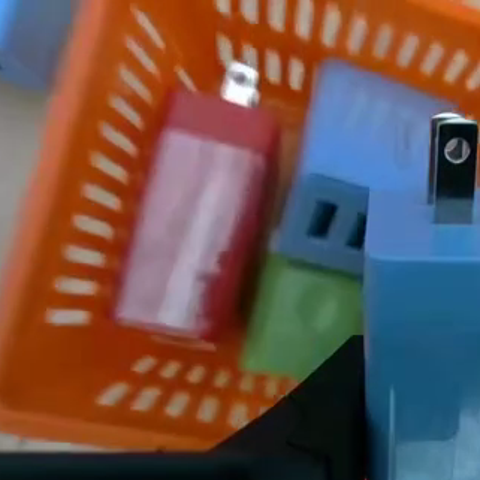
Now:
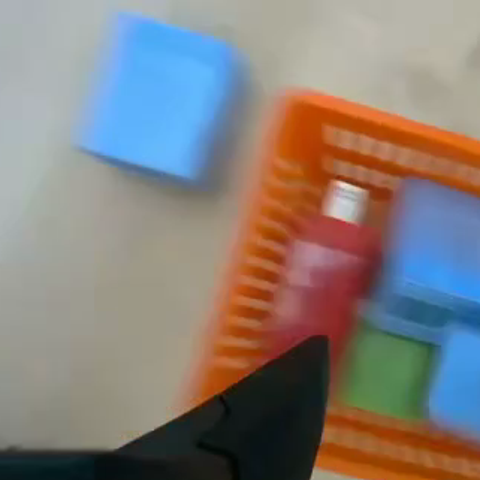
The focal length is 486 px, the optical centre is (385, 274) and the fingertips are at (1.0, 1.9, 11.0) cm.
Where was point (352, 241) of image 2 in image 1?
[243, 132]
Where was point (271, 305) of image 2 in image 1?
[123, 233]
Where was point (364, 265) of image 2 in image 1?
[262, 170]
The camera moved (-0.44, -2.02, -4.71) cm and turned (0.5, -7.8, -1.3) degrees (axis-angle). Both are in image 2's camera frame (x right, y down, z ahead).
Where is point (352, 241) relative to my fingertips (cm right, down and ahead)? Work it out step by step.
In image 1: (243, 132)
Lens distortion: small
With the camera's turn undone = (243, 132) rotated by (-0.5, 7.8, 1.3) degrees = (316, 138)
Parallax in y = 138 - 241 = -103 px
Pixels from centre = 138 - 274 = -136 px
Depth = (focal length * move down - pixels from centre * move ahead) / parallax = (486 * (-2.02) - (-136) * (-4.71)) / (-103) = (-981.72 - 640.56) / (-103) = -1622.28 / (-103) = 15.8 cm
Right of the camera = (x - centre x) * depth / focal length = (352 - 385) * 15.8 / 486 = -1.1 cm
Down from the camera = (y - centre y) * depth / focal length = (241 - 274) * 15.8 / 486 = -1.1 cm
Offset = (right, down, depth) - fingertips = (-1.1, -1.1, 15.8) - (1.0, 1.9, 11.0) = (-2.1, -3.0, 4.8) cm
Is that point where the fingertips would close? no
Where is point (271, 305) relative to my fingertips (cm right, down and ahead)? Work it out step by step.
In image 1: (123, 233)
Lens distortion: small
With the camera's turn undone = (123, 233) rotated by (-0.5, 7.8, 1.3) degrees = (204, 235)
Parallax in y = 235 - 305 = -70 px
Pixels from centre = 235 - 274 = -39 px
Depth = (focal length * move down - pixels from centre * move ahead) / parallax = (486 * (-2.02) - (-39) * (-4.71)) / (-70) = (-981.72 - 183.69) / (-70) = -1165.41 / (-70) = 16.6 cm
Right of the camera = (x - centre x) * depth / focal length = (271 - 385) * 16.6 / 486 = -3.9 cm
Down from the camera = (y - centre y) * depth / focal length = (305 - 274) * 16.6 / 486 = 1.1 cm
Offset = (right, down, depth) - fingertips = (-3.9, 1.1, 16.6) - (1.0, 1.9, 11.0) = (-4.9, -0.8, 5.6) cm
Is that point where the fingertips would close? no
